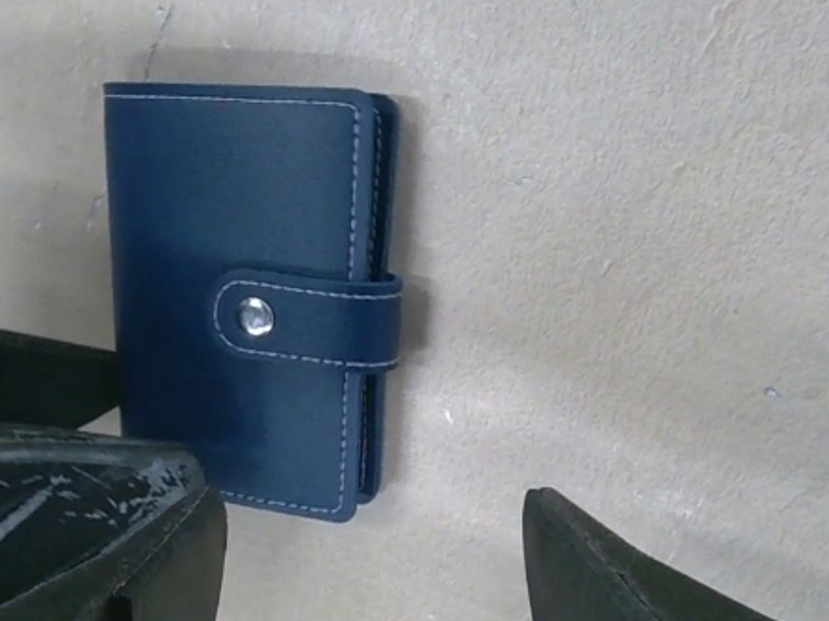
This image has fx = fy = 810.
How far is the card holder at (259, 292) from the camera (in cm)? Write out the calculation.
Actual size ≈ 10.3 cm
Opposite edges: (250, 87), (263, 505)
Size in the image = √((263 - 250)² + (505 - 87)²) = 418 px
Distance = focal length × actual size / size in the image = 810 × 10.3 / 418 = 20.0 cm
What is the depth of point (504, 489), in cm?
20.6
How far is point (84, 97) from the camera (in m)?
0.219
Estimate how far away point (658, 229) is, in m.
0.173
